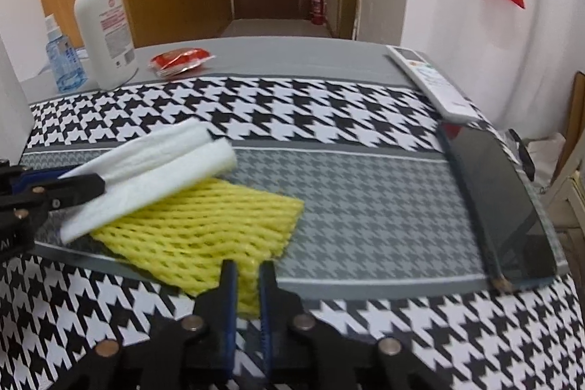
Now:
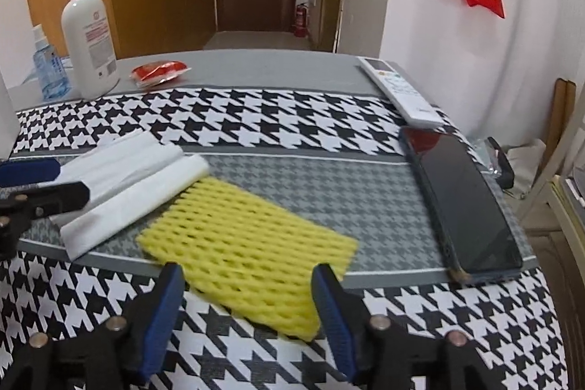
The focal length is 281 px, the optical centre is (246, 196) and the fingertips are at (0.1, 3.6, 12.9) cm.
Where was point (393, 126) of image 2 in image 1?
[429, 120]
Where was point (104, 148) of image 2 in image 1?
[124, 142]
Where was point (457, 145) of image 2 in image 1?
[492, 141]
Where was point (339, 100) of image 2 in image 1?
[372, 91]
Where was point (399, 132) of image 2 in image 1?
[436, 127]
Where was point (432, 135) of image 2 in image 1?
[468, 131]
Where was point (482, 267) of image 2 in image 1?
[521, 275]
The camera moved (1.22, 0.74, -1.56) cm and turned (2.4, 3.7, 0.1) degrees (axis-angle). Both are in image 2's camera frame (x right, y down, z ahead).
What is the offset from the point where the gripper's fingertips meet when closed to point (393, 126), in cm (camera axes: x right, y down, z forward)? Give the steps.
Match in image 1: (429, 120)
Lens distortion: too large to triangulate
Depth ≈ 26.0 cm
Right of the camera ≈ 15.4 cm
Down from the camera ≈ -7.3 cm
From the fingertips = (right, down, depth) − fingertips = (15.4, -7.3, 26.0) − (0.1, 3.6, 12.9) = (15.3, -10.9, 13.1) cm
Between the fingers? no
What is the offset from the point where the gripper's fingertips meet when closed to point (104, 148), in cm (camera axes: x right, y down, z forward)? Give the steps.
Match in image 1: (124, 142)
Lens distortion: too large to triangulate
Depth ≈ 22.9 cm
Right of the camera ≈ -12.9 cm
Down from the camera ≈ -4.3 cm
From the fingertips = (right, down, depth) − fingertips = (-12.9, -4.3, 22.9) − (0.1, 3.6, 12.9) = (-13.0, -7.9, 10.0) cm
Between the fingers? no
